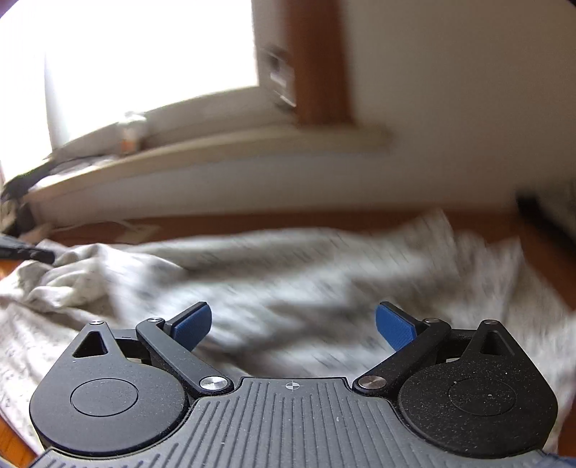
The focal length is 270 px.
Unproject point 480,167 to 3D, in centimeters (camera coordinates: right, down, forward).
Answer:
(26.6, -10.4, 30.9)

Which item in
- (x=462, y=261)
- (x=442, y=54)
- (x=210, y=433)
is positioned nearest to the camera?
(x=210, y=433)

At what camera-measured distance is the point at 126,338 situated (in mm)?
75

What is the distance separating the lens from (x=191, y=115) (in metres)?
0.423

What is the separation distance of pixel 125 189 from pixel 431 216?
1.547 feet

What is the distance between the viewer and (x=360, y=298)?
184mm

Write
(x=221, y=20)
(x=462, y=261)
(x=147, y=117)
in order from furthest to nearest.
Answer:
(x=147, y=117) → (x=221, y=20) → (x=462, y=261)

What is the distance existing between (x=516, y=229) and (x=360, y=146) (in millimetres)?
229

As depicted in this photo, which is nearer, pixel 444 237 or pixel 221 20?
pixel 444 237

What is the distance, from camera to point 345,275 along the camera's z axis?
203 millimetres

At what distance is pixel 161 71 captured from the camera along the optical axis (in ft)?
1.353

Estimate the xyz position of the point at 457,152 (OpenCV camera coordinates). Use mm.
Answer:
(221, -121, 306)

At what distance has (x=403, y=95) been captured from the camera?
28.2 centimetres

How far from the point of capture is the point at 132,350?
0.075 m

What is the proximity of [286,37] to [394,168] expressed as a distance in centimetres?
22.2

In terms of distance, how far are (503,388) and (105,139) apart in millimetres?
679

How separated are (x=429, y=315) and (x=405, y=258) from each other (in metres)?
0.057

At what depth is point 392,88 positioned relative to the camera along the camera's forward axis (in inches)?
11.03

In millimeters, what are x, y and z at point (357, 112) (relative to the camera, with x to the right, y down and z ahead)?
(77, -159, 301)

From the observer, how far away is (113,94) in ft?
1.439

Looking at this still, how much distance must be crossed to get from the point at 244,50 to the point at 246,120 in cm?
13.9

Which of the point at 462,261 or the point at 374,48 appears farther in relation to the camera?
the point at 374,48

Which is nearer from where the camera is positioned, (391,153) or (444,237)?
(444,237)
